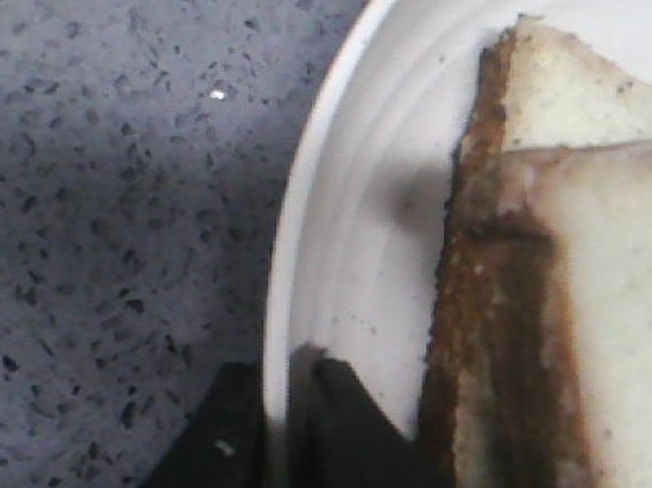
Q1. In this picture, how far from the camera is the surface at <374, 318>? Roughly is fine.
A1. 5 in.

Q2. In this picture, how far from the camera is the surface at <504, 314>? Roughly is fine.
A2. 4 in.

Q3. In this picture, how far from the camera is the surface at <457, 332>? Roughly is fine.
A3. 5 in.

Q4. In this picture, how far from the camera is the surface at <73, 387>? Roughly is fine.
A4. 5 in.

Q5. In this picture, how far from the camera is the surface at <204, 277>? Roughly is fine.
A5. 5 in.

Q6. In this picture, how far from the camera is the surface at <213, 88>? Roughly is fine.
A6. 6 in.

